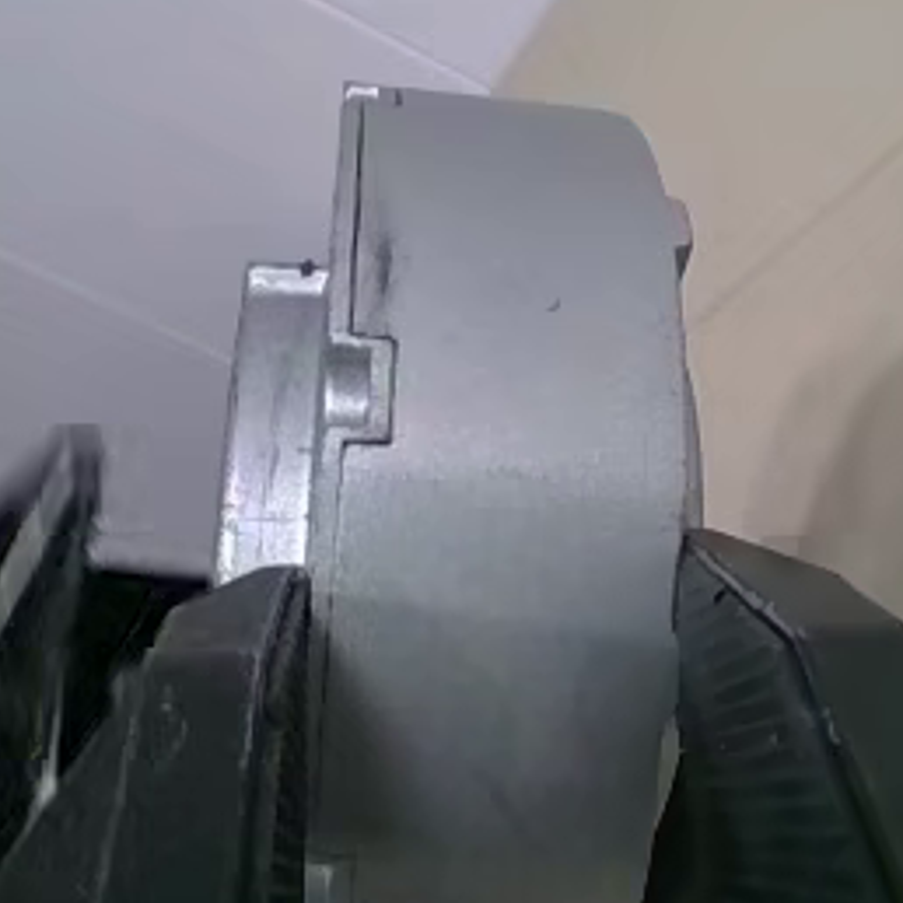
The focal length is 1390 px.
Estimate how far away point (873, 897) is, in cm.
6.4
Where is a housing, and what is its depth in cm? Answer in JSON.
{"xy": [505, 586], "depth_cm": 9.4}
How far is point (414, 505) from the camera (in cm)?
9.5
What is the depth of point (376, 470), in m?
0.095
